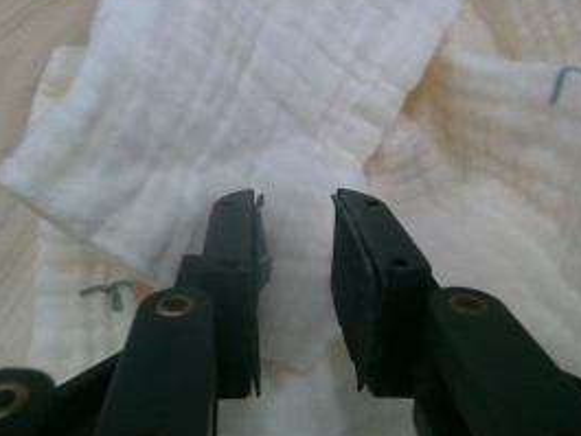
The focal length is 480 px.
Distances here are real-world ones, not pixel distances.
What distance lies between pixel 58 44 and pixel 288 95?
93 millimetres

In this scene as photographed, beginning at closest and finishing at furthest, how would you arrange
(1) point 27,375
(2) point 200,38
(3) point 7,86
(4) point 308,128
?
(1) point 27,375
(2) point 200,38
(4) point 308,128
(3) point 7,86

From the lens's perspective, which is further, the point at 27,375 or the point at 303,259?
the point at 303,259

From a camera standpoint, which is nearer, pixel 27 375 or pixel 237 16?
pixel 27 375

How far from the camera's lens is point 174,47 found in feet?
0.287

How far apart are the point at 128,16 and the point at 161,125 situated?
21mm

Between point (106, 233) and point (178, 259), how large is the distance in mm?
15

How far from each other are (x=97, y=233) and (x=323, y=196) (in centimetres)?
5.2

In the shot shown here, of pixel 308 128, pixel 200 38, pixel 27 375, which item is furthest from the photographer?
pixel 308 128

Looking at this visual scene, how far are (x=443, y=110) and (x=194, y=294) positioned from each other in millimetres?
100

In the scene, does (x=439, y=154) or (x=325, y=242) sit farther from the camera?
(x=439, y=154)

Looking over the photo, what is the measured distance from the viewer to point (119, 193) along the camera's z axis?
0.272 ft

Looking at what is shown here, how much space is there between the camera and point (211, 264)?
0.239ft

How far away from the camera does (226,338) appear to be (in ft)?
0.235

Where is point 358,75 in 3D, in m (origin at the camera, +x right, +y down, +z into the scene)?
(0.016, -0.035, 0.116)

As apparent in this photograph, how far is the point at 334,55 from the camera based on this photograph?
0.111 m

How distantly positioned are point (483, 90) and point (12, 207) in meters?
0.127

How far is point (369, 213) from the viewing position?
89 mm

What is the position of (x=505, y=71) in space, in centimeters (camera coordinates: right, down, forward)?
(5.0, -3.5, 11.4)

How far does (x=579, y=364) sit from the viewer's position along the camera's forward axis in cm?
10.8

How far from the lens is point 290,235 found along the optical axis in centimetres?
10.2

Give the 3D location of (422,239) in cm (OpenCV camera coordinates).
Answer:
(3.2, 0.5, 12.1)

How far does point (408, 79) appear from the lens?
121mm
